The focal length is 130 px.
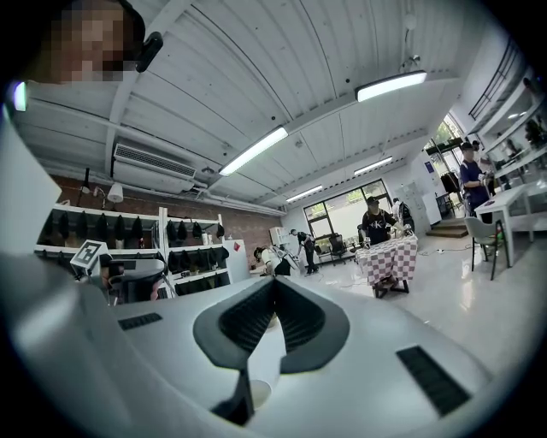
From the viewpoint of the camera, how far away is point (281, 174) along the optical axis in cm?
338.2

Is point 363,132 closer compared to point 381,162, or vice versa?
point 363,132

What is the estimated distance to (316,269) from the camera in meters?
4.250

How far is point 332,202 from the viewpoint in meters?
4.770

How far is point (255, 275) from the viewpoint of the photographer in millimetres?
2834

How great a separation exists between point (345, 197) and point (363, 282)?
3193mm

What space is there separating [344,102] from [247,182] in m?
2.756

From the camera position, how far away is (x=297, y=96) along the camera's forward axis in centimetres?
136.6

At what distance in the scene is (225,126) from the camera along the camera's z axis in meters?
1.591

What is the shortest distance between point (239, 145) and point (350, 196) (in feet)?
14.016

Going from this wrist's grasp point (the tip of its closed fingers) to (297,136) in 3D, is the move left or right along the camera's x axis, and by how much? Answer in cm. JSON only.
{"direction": "right", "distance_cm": 39.3}

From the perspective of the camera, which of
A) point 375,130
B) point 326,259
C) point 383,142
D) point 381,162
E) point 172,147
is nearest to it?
point 172,147

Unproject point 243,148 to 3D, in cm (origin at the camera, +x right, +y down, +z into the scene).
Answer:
(-58.5, -119.5, 213.3)

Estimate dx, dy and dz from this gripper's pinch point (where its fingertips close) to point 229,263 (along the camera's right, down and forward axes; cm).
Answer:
(-82.7, 82.3, 207.1)

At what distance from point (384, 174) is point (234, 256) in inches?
218.13

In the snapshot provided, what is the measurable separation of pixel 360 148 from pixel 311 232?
3458 millimetres

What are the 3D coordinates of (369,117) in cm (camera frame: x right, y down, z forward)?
(177.5, -184.8, 177.9)

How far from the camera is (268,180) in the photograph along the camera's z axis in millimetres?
3499

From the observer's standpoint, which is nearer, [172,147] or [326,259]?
[172,147]

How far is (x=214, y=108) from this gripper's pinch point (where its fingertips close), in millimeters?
1990

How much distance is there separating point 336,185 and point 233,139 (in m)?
4.080

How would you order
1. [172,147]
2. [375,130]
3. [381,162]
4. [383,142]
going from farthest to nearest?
1. [381,162]
2. [383,142]
3. [375,130]
4. [172,147]

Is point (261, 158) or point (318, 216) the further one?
point (318, 216)

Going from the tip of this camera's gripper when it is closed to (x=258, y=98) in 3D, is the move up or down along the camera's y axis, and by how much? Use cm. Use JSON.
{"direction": "up", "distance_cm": 154.0}

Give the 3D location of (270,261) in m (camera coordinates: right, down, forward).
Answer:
(-0.108, 0.937, 2.542)

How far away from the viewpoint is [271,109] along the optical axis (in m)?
1.524

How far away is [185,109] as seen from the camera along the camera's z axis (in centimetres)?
113.2
